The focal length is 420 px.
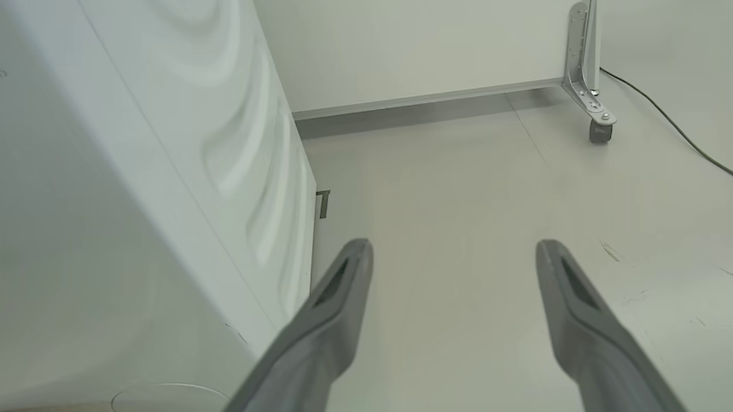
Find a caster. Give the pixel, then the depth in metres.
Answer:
[599,131], 0.811 metres

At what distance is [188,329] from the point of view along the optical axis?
374 mm

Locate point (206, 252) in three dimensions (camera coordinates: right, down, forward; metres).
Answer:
(-0.125, 0.038, 0.355)

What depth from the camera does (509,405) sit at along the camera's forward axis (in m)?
0.458

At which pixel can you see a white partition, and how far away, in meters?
(404, 2), 0.807 meters

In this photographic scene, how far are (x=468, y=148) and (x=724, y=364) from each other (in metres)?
0.606

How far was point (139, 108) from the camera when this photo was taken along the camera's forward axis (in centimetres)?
31.1

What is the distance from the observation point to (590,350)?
0.260 ft

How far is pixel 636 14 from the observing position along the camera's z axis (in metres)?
1.405

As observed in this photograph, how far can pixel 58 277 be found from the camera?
324 millimetres

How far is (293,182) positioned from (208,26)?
270 millimetres

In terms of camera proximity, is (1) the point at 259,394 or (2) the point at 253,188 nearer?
(1) the point at 259,394

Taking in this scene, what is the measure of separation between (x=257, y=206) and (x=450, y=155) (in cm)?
50.0

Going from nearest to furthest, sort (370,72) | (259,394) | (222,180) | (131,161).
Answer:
(259,394), (131,161), (222,180), (370,72)

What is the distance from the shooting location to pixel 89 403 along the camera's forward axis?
42.8 cm

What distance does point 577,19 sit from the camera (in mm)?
826

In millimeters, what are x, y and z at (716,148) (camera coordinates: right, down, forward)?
(713, -124, 762)

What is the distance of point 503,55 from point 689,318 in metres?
0.622

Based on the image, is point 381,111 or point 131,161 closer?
point 131,161
